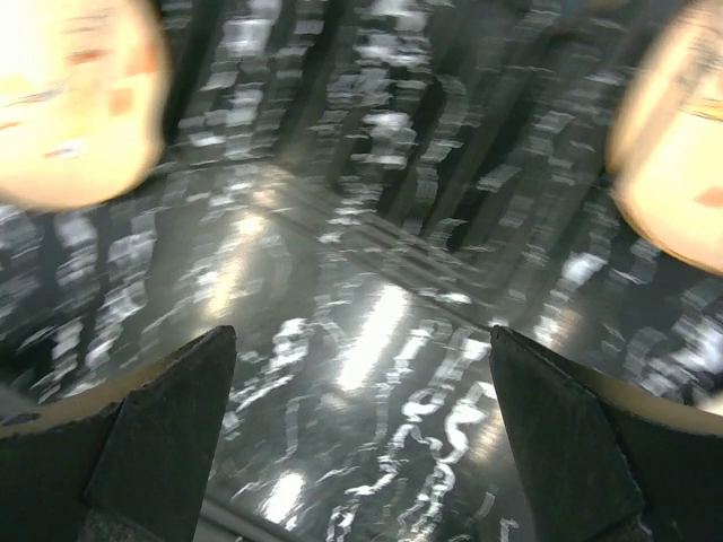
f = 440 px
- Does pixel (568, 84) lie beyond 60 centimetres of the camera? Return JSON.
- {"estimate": false}
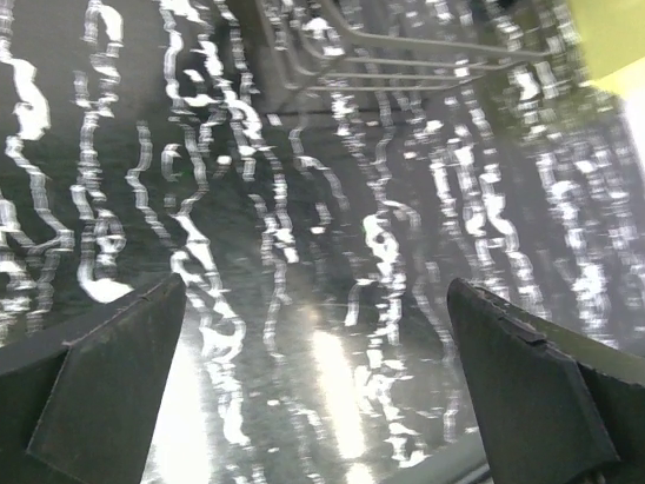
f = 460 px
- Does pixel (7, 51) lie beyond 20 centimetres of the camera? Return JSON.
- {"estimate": true}
